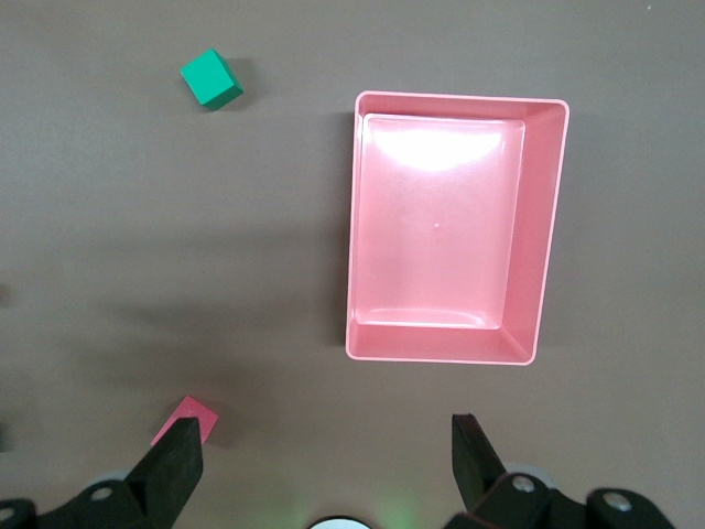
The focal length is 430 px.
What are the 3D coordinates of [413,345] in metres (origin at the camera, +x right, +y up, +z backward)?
(0.080, -0.108, -0.582)

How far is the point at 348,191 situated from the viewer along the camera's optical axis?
591 millimetres

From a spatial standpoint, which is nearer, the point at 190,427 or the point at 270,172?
the point at 190,427

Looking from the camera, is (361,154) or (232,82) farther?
(361,154)

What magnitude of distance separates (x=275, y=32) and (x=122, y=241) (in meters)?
0.358

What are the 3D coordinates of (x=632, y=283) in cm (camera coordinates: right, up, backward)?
(40.6, -2.6, -61.8)

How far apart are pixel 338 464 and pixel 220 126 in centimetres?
54.7

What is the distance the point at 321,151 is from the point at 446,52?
20.7cm

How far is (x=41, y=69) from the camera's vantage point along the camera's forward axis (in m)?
0.556

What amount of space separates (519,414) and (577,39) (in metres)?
0.542

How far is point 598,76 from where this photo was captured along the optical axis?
1.819 feet

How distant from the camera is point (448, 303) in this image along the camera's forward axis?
2.061 feet

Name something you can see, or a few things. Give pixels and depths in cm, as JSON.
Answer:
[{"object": "green cube", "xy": [208, 79], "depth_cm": 51.2}, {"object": "pink-red cube", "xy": [191, 407], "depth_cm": 65.0}, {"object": "pink bin", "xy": [546, 230], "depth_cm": 51.4}]

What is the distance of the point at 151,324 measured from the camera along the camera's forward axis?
637 mm

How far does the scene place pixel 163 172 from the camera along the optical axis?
0.586 meters

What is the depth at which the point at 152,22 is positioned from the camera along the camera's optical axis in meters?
0.542

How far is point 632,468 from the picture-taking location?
2.265 feet
